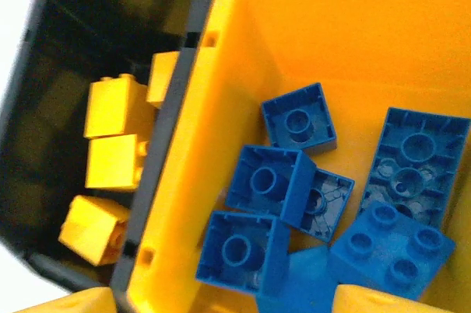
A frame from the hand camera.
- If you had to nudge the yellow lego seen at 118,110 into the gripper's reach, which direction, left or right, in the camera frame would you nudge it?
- Right.
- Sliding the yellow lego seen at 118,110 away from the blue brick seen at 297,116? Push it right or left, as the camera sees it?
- Left.
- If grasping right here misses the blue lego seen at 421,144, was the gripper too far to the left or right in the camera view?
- Left.
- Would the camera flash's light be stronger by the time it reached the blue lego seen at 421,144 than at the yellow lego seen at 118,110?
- Yes.
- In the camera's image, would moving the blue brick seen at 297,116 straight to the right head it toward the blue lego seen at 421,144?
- Yes.
